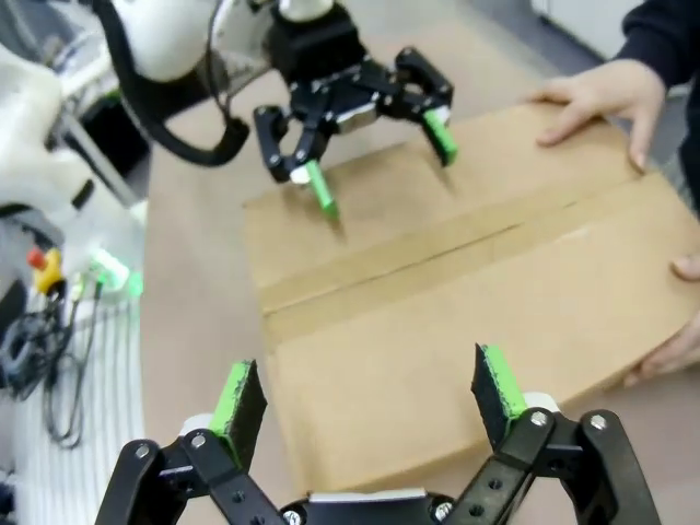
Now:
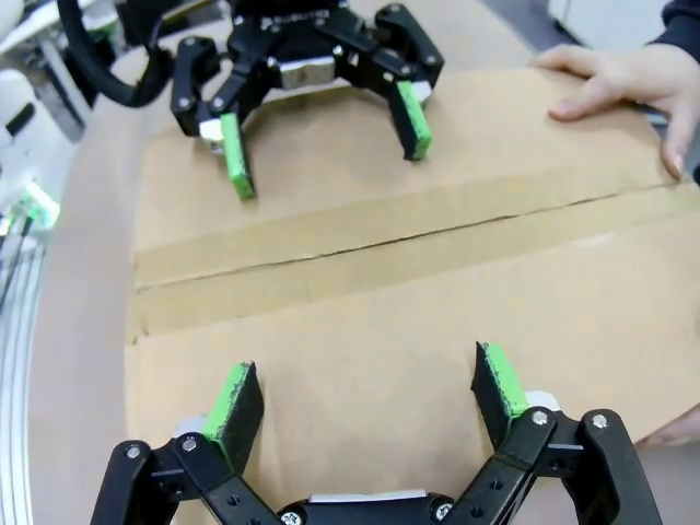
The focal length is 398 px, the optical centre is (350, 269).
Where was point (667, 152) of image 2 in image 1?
[632, 153]
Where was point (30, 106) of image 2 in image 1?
[90, 182]
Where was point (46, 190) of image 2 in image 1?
[115, 256]
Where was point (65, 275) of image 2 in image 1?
[164, 323]
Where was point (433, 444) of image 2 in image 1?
hidden
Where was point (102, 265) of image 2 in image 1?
[198, 310]
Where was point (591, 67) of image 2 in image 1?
[566, 96]
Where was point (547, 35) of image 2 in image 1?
[535, 35]
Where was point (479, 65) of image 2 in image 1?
[478, 96]
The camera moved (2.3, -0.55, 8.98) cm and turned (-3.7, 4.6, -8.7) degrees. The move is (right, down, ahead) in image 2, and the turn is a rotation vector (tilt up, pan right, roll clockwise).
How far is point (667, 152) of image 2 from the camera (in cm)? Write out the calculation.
In image 1: (632, 153)
Lens distortion: too large to triangulate
Depth ≈ 19.3 cm
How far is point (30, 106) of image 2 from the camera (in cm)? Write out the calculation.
In image 1: (90, 182)
Lens distortion: too large to triangulate
Depth ≈ 39.9 cm
